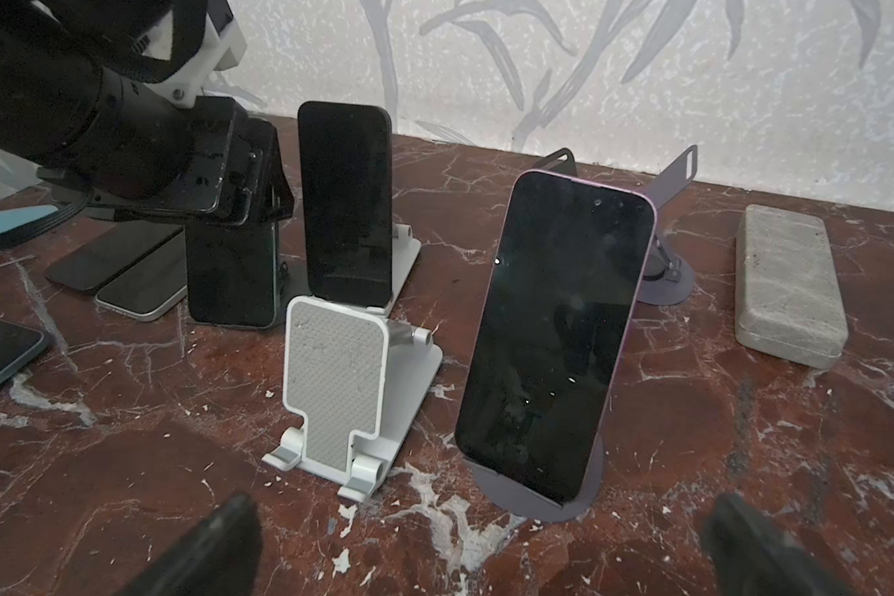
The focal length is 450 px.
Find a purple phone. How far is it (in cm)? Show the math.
Position in the image: (554, 339)
Endpoints: (510, 478), (591, 182)
Size in the image = √((591 − 510)² + (478 − 182)²) = 307 px
Physical size ≈ 14.3 cm
Depth = focal length × physical size / size in the image = 450 × 14.3 / 307 = 21.0 cm
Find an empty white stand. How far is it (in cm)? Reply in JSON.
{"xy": [339, 393], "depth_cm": 25.3}
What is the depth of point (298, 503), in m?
0.262
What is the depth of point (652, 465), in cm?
27.9
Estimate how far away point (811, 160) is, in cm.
53.3
